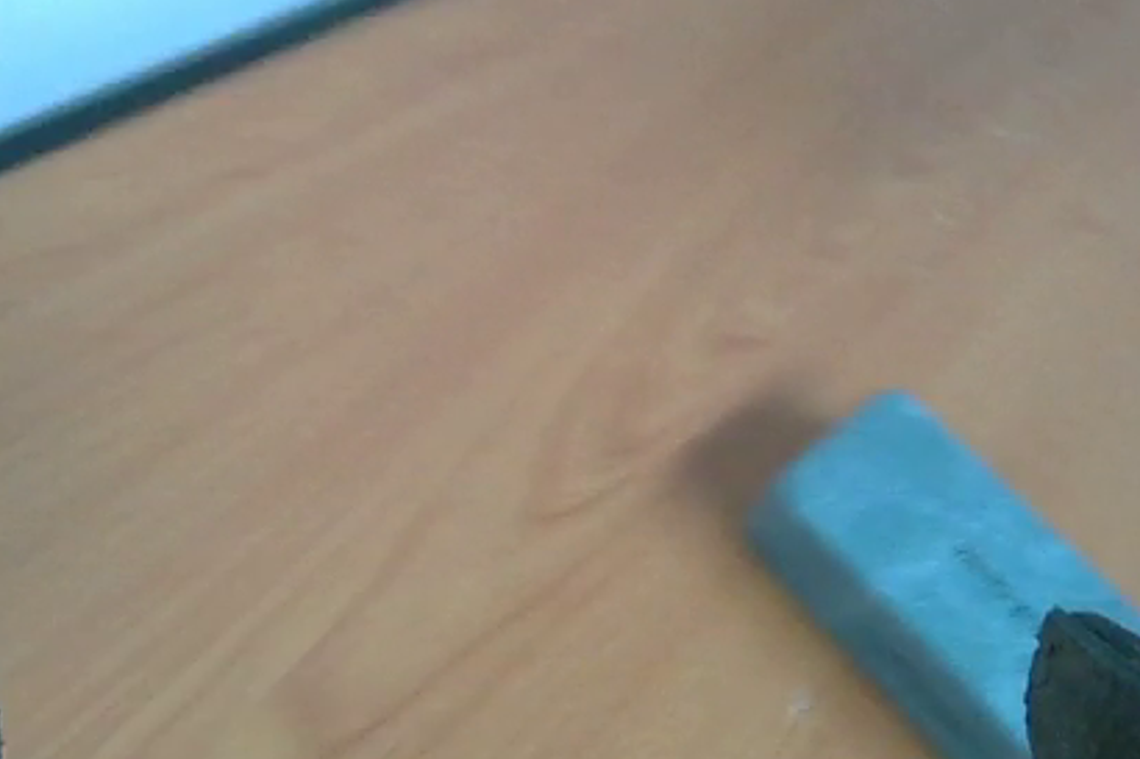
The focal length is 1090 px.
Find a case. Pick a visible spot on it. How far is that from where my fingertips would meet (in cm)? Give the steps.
Where the fingertips would meet: pixel (503, 685), depth: about 9.5 cm
Case: pixel (930, 576), depth: about 29.5 cm
Forward = object depth - fingertip depth = 29.5 - 9.5 = 20.0 cm
Right of the fingertips: about 11.9 cm
Down from the fingertips: about 4.4 cm
Distance = sqrt(forward^2 + right^2 + down^2) = sqrt(20.0^2 + 11.9^2 + 4.4^2) = 23.7 cm
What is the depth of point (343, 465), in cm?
31.4
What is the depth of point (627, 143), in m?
0.432
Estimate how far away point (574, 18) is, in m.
0.476
